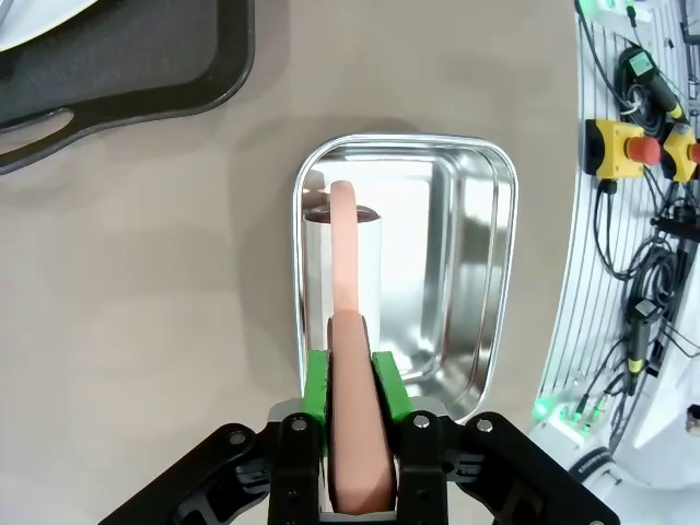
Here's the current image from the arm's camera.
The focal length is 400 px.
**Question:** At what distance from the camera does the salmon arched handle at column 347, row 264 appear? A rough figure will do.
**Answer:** 0.18 meters

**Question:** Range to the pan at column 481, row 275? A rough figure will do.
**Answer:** 0.25 meters

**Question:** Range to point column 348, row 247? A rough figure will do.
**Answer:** 0.18 meters

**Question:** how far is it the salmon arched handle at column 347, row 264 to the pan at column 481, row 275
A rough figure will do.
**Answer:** 0.11 meters

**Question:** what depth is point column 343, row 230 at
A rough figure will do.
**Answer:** 0.18 meters

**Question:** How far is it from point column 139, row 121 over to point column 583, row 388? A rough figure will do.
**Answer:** 0.75 meters

